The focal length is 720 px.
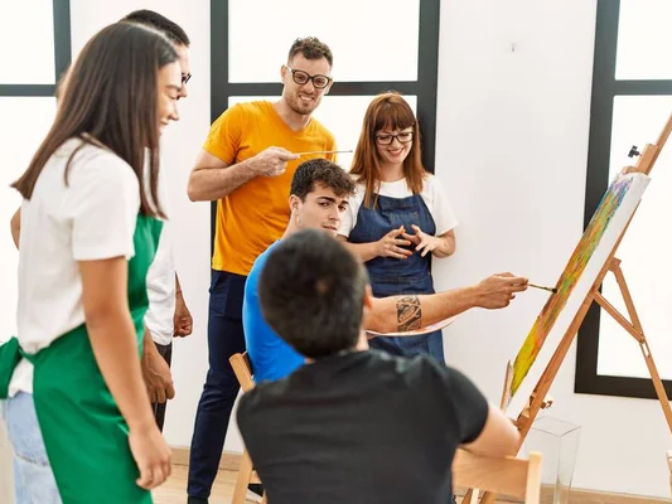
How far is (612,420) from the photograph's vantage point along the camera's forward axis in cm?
259

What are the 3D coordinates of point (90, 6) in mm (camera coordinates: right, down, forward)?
(-984, -982, 2872)

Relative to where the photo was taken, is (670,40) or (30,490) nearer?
(30,490)

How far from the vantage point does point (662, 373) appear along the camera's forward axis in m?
2.57

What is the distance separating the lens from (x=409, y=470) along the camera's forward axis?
36.3 inches

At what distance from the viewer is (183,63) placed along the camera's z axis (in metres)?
1.93

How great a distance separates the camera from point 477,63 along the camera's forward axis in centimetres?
256

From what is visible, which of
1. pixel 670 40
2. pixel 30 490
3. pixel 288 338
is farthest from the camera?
pixel 670 40

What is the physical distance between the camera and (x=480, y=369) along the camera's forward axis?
268cm

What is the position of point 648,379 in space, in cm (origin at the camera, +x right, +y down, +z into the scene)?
(111, 45, 253)

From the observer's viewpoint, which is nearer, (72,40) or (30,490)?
(30,490)

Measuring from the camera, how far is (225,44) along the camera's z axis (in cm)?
275

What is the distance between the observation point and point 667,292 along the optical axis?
8.33 feet

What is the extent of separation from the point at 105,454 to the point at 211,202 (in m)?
1.81

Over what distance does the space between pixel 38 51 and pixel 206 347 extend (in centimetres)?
143

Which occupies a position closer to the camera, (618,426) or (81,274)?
(81,274)

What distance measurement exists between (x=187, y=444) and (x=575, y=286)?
1.89 m

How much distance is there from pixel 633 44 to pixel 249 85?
1.40 m

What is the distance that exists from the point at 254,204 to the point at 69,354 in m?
1.41

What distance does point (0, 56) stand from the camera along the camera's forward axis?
3.06m

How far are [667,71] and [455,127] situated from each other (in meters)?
0.75

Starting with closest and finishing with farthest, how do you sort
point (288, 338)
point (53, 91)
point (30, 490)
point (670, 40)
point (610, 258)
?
point (288, 338), point (30, 490), point (610, 258), point (670, 40), point (53, 91)

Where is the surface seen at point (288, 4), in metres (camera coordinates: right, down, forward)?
(-0.18, -0.95, 2.74)
